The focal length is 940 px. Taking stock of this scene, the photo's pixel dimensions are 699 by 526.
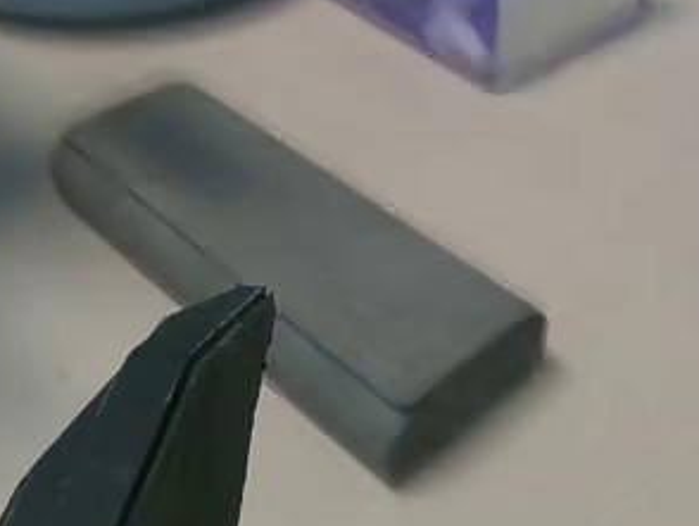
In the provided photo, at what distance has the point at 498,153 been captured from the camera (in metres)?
0.324

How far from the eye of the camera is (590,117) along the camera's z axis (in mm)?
341

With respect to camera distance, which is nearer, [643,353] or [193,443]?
[193,443]

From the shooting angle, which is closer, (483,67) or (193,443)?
(193,443)

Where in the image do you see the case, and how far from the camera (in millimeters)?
(296, 270), 242 millimeters

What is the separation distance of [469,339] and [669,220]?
0.112 metres

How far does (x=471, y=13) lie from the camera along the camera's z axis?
1.116 feet

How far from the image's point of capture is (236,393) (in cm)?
11.3

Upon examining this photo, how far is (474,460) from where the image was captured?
22.6 cm

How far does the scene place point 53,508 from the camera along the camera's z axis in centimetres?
8.5

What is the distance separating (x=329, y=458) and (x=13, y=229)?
0.425ft

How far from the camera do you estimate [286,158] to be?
0.919 ft

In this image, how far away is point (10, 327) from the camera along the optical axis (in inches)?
10.23

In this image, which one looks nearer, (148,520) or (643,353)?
(148,520)

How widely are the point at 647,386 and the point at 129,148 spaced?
16.4 centimetres

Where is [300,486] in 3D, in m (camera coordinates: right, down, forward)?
(-0.011, 0.052, 0.221)

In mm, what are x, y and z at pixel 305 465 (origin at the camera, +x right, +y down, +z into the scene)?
(-10, 48, 225)

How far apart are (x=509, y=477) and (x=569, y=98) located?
0.179 metres
